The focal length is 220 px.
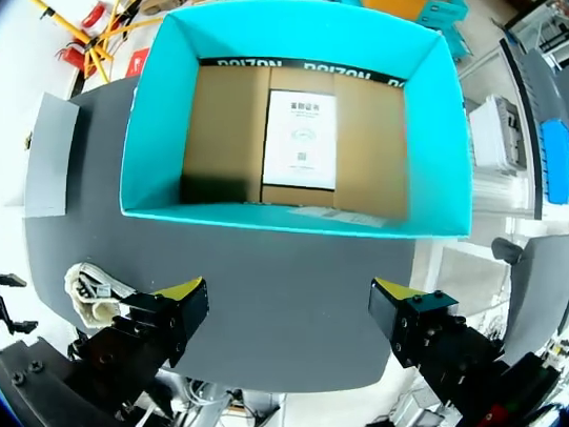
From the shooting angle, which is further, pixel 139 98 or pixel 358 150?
pixel 358 150

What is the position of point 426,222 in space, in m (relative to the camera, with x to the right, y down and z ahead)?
(0.214, 0.015, 0.287)

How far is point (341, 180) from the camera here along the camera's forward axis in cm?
34.3

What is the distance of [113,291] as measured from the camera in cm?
33.7

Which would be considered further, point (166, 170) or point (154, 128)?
point (166, 170)

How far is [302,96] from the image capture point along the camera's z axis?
337 mm

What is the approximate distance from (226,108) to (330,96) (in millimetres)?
178

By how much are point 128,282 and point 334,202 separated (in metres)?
0.435

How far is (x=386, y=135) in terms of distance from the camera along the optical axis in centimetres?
33.6

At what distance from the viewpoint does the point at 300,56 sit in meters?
0.295

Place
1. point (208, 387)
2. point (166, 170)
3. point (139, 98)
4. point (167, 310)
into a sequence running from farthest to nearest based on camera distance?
1. point (208, 387)
2. point (166, 170)
3. point (139, 98)
4. point (167, 310)

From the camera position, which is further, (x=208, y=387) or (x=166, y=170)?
(x=208, y=387)

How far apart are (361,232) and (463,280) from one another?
58.2 cm

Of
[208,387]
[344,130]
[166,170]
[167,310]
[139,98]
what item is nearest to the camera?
[167,310]

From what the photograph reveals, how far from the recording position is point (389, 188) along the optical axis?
341 millimetres

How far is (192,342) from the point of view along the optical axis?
36.8cm

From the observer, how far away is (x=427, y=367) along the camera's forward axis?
0.049 metres

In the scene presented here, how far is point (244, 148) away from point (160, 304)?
305mm

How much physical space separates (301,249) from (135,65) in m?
1.717

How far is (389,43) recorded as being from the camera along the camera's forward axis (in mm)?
229

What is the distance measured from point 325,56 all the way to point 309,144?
0.505ft

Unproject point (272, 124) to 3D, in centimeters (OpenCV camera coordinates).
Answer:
(-1.9, -14.4, 34.1)

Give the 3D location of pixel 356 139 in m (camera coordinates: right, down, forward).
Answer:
(0.117, -0.122, 0.339)
